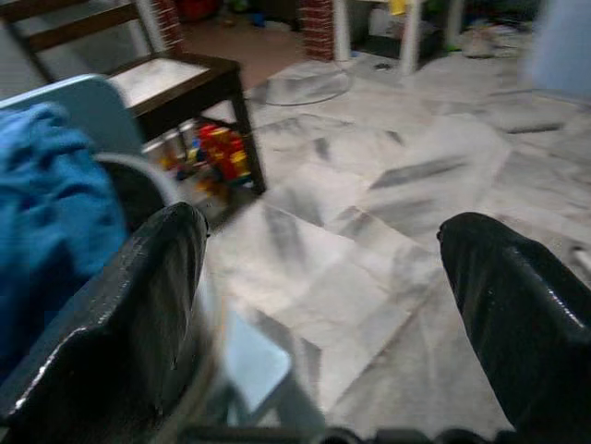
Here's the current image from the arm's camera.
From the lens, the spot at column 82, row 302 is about 6.1cm away.
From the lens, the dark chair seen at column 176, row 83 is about 95.9cm away.
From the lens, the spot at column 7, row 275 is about 21.8cm away.
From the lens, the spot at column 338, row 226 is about 109.8cm away.
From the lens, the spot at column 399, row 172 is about 123.7cm away.
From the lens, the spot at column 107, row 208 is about 30.7cm away.
